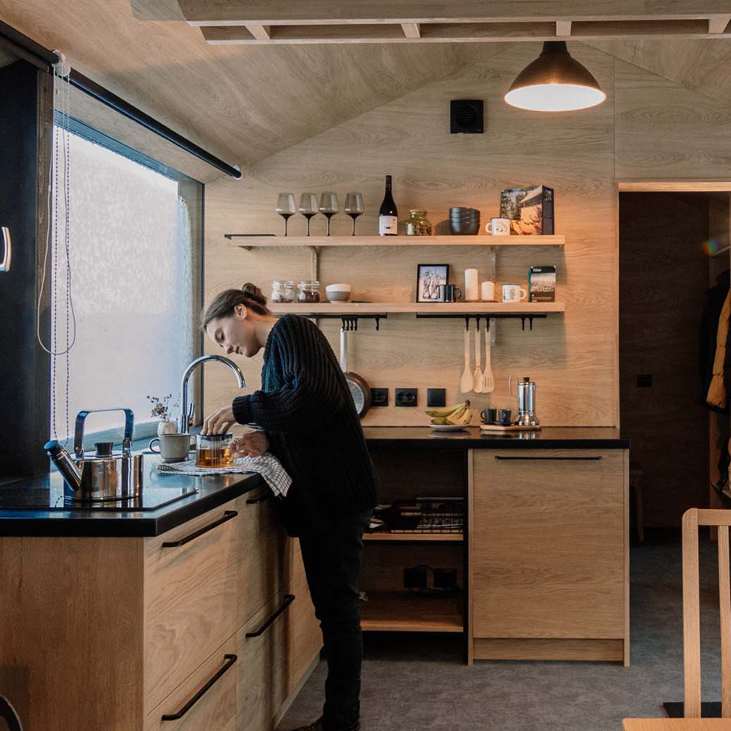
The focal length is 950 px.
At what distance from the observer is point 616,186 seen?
172 inches

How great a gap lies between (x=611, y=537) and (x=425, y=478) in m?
0.97

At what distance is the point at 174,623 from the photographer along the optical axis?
7.07 feet

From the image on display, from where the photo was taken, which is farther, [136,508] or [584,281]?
[584,281]

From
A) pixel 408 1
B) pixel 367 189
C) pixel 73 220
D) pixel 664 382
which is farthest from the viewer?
pixel 664 382

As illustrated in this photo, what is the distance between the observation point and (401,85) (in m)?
4.39

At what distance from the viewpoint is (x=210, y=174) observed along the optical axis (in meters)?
4.41

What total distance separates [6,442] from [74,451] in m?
0.34

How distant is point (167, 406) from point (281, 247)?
3.03ft

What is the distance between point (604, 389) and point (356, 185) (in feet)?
4.91

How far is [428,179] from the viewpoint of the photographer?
4473mm

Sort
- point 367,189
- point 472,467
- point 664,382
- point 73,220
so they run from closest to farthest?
point 73,220 → point 472,467 → point 367,189 → point 664,382

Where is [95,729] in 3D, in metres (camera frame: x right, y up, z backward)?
(-0.56, -0.75, -2.00)

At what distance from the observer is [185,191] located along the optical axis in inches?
174

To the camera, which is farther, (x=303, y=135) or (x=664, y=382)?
(x=664, y=382)

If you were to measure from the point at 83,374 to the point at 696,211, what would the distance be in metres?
4.73

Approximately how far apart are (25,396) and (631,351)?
478cm

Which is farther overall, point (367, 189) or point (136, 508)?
point (367, 189)

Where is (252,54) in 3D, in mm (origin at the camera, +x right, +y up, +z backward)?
(-413, 1135, -3453)

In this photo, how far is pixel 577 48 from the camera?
444 cm

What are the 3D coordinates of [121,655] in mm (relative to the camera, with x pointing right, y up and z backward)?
(-502, -596, -1987)

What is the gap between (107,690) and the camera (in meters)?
2.00

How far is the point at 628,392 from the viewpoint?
6570mm
